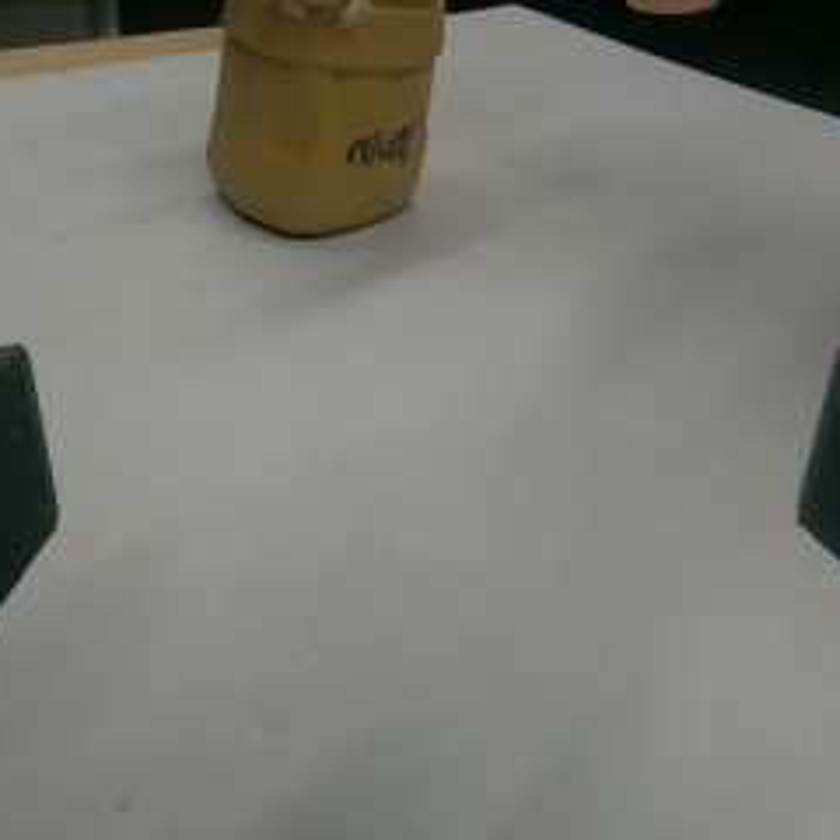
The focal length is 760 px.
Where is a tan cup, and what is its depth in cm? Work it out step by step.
Position in the image: (320, 134)
Edges: (215, 117), (425, 117)
Apparent size = 425 - 215 = 210 px
Real size ~ 7.6 cm
Depth = focal length * real size / apparent size = 760 * 7.6 / 210 = 27.5 cm
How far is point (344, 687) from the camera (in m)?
0.148
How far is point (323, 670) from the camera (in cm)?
15.0
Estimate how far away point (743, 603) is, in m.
0.178
